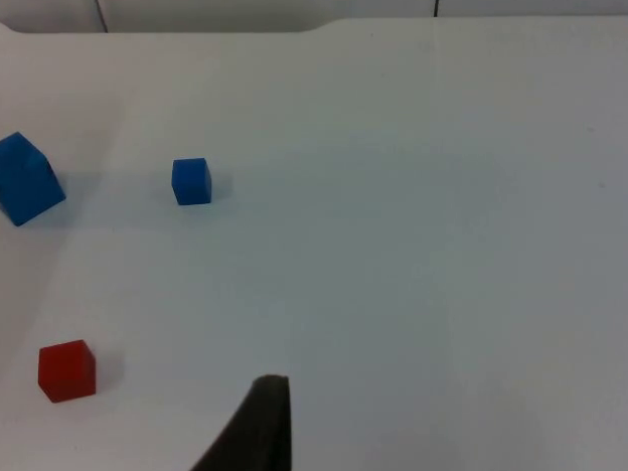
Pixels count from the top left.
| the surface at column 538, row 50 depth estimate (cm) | 68.9 |
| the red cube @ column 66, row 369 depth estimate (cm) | 41.1 |
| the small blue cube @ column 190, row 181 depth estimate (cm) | 52.7 |
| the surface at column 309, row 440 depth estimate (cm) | 40.2 |
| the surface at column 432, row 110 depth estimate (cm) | 62.7 |
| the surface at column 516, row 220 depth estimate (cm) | 52.3 |
